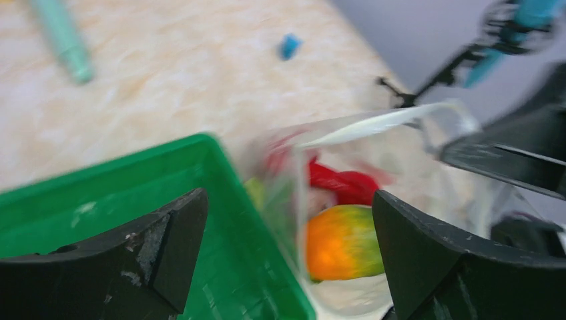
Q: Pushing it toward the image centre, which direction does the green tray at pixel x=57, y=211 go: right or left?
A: right
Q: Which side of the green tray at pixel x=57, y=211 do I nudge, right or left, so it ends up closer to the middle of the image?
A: left
